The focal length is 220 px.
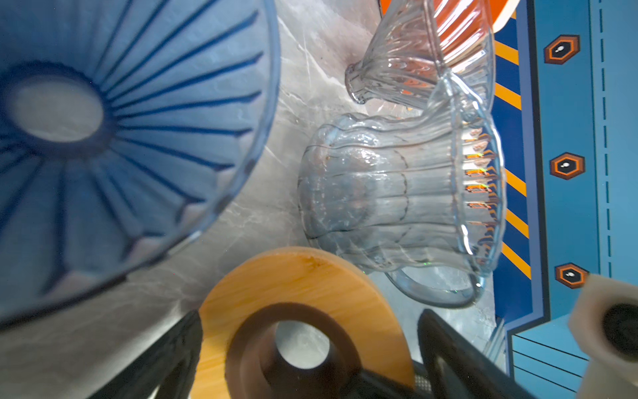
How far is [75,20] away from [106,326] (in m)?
0.10

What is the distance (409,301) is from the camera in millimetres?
248

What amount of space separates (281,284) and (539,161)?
590 millimetres

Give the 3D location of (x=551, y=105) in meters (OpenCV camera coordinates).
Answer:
(0.456, -0.157, 0.421)

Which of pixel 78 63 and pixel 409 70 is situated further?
pixel 409 70

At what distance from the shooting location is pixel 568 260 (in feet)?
1.41

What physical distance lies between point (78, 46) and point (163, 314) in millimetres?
104

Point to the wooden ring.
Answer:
[303, 276]

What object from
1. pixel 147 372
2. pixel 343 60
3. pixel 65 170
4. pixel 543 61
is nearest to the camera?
pixel 147 372

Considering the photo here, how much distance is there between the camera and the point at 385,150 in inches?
4.50

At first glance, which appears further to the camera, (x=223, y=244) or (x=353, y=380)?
(x=223, y=244)

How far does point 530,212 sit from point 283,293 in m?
0.59

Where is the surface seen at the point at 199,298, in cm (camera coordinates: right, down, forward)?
(-5.7, 4.9, 11.4)

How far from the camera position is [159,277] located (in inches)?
4.08

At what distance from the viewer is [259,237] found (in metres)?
0.14

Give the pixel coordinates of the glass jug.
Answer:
(397, 193)

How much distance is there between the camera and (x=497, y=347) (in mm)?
480

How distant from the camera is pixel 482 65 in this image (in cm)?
16.6

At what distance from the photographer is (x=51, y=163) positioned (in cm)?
8.1
